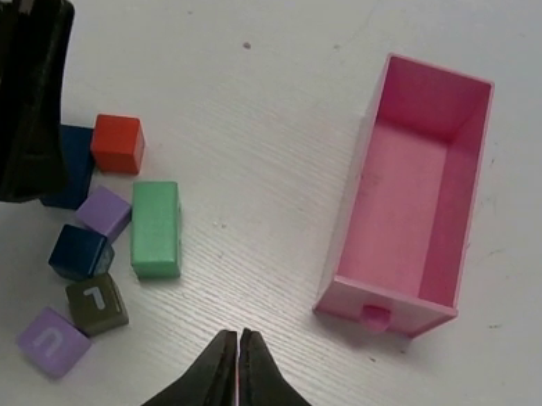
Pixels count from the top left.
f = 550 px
### If the robot visits the lilac block seen at (54, 345) first and then the green block seen at (155, 244), which way does it travel between them, right or left?
Right

### Rotate this image 180 degrees: would the lilac block seen at (54, 345) then appear lower than the green block seen at (155, 244)?
No

### Which of the lilac block seen at (54, 345) or the blue cube seen at (82, 255) would a wiper moving downward from the image's top border reach sooner?
The blue cube

### In the picture, is moving to the green block seen at (155, 244) from the centre a move towards or away from the right edge?
Away from

